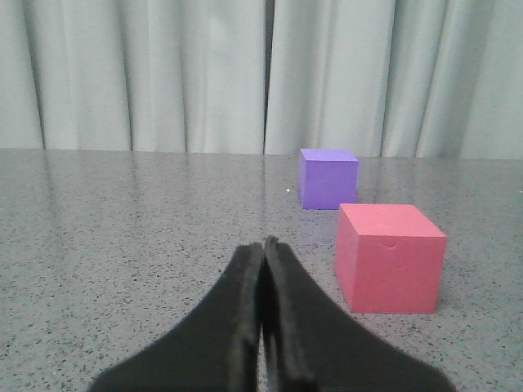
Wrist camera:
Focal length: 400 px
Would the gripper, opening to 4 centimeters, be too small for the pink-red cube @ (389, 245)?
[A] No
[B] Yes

[B]

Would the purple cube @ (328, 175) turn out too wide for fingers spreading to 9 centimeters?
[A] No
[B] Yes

[A]

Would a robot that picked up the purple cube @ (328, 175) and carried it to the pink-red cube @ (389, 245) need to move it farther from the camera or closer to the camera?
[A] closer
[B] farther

[A]

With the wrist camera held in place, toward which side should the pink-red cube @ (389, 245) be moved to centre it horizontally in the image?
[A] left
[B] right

[A]

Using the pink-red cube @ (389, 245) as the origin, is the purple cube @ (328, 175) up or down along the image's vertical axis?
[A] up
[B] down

[A]

